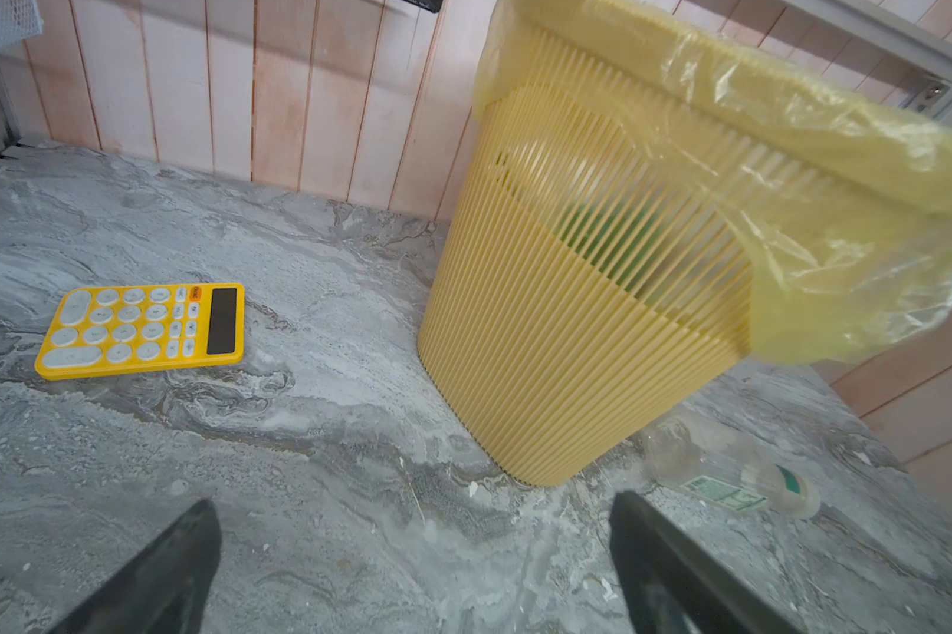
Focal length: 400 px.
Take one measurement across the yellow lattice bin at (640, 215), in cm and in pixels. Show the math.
Physical size ≈ 22.7 cm
Edges: (614, 444), (771, 60)
Size in pixels = √((771 − 614)² + (444 − 60)²) = 415 px
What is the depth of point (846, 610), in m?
0.337
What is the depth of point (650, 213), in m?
0.186
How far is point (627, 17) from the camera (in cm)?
16.6
